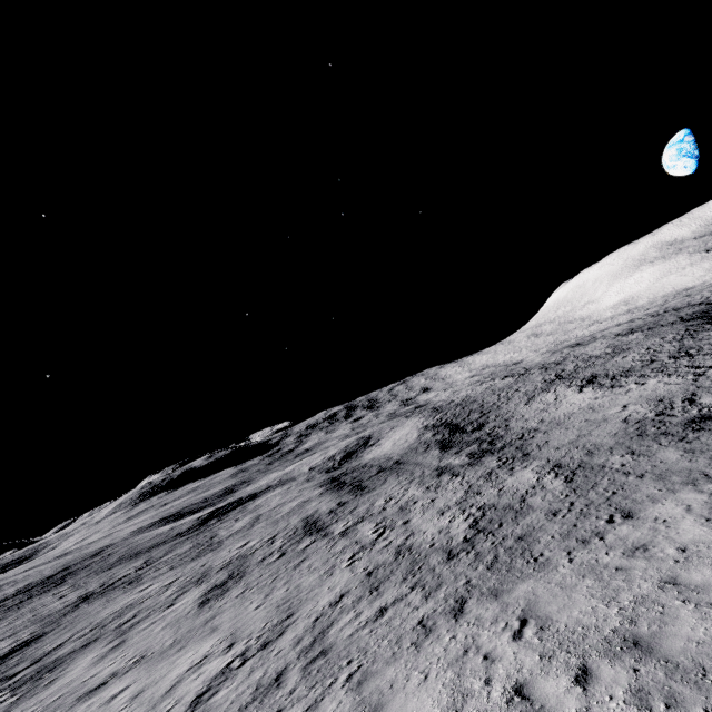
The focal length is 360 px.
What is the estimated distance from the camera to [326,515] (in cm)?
2939

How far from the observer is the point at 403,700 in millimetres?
6977

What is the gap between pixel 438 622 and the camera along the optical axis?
9.44 meters

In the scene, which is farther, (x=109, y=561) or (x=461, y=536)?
(x=109, y=561)

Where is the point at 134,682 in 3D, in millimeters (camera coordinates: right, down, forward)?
(-8553, 12583, 13719)

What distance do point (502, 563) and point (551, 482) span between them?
8614 mm

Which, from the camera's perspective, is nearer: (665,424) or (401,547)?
(401,547)

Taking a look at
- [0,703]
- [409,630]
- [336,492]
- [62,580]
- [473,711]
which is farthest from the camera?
[62,580]

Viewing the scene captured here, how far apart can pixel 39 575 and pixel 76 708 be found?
5242 cm

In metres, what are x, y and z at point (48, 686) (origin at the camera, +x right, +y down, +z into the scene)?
(-14.55, 15.66, 16.84)

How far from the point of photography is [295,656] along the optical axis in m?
10.7

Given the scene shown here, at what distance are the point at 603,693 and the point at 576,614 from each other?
241cm

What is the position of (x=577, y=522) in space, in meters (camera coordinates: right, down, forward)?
(7.88, 5.90, 12.63)

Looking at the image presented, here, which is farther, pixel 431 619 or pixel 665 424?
pixel 665 424

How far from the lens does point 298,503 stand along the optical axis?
1499 inches

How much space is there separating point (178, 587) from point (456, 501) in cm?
2046

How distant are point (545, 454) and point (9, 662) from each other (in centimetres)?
3748

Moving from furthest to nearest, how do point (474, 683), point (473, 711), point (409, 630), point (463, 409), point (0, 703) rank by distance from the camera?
point (463, 409)
point (0, 703)
point (409, 630)
point (474, 683)
point (473, 711)

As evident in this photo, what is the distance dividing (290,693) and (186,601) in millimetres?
16763

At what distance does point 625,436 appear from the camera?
862 inches

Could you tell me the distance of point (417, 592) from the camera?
464 inches

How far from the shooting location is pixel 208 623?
55.3 feet

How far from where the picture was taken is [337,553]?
1970 cm
